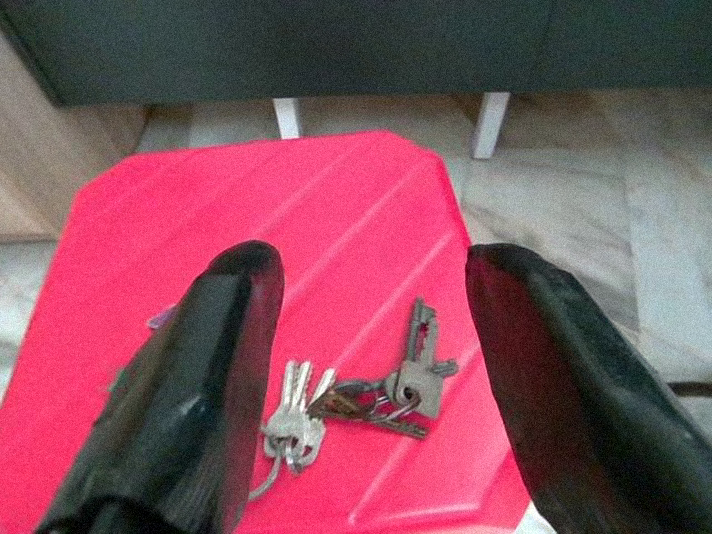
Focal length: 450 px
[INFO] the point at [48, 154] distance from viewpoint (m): 0.715
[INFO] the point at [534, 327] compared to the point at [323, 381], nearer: point at [534, 327]
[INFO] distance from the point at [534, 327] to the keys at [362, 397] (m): 0.149
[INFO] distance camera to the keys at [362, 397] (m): 0.206
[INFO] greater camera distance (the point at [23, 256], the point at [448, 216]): point at [23, 256]
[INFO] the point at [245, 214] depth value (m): 0.286
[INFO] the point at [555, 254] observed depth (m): 0.789
